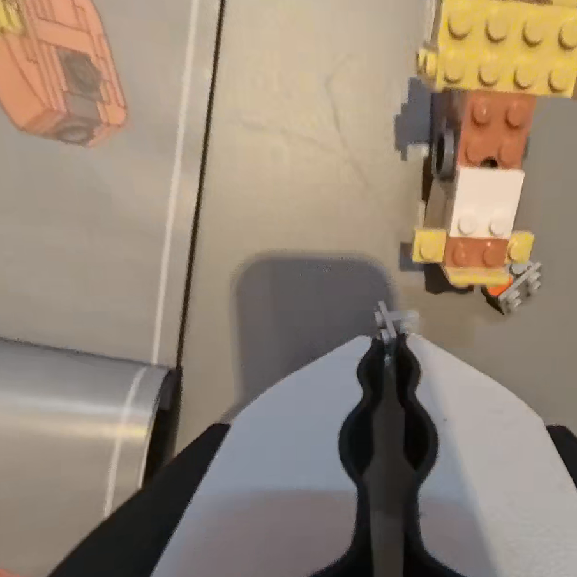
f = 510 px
Question: Estimate, in the real 3D scene, the distance from point (206,503) to the orange-and-yellow brick model near (498,57). [cm]
Answer: 10.6 cm

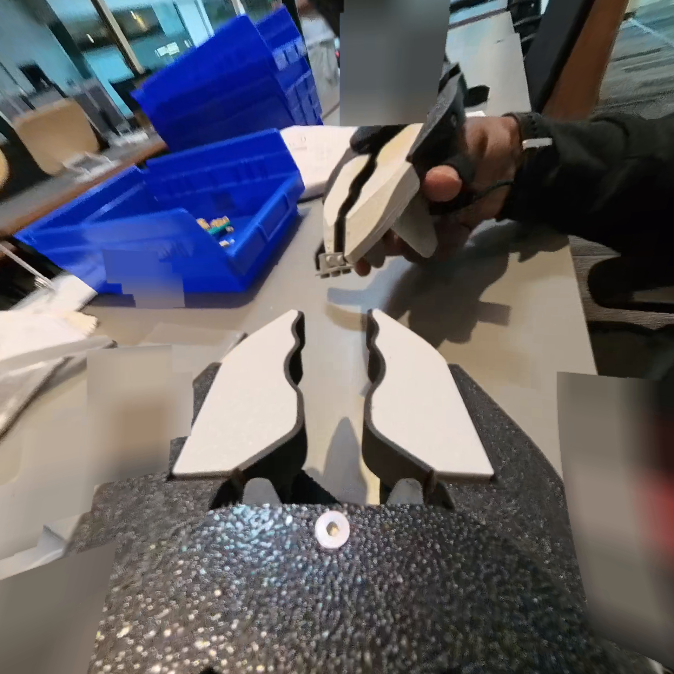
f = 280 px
Question: Estimate, in the real 3D scene, the distance from point (646,113) to the blue bin near (204,233). [cm]
Answer: 306.6 cm

